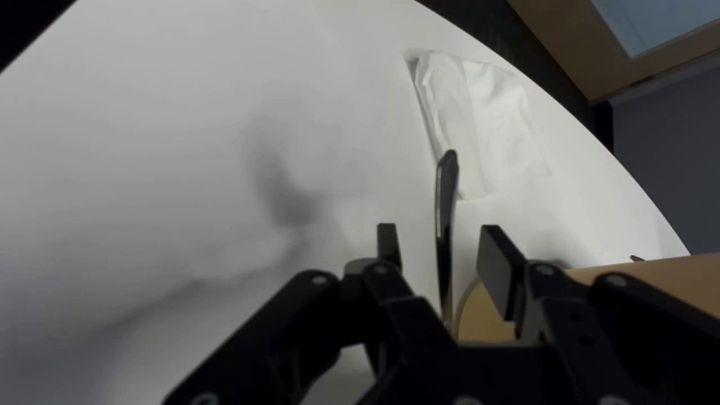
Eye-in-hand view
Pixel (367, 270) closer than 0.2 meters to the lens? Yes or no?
yes
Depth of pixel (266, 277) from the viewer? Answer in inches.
Roughly 7.1 inches from the viewpoint.
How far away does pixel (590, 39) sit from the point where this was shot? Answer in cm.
Approximately 210.5 centimeters.
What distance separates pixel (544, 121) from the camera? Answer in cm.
39.1 centimeters.
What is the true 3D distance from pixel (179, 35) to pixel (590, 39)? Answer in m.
Estimated: 2.416 meters.
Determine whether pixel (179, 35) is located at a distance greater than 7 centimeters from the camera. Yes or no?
yes
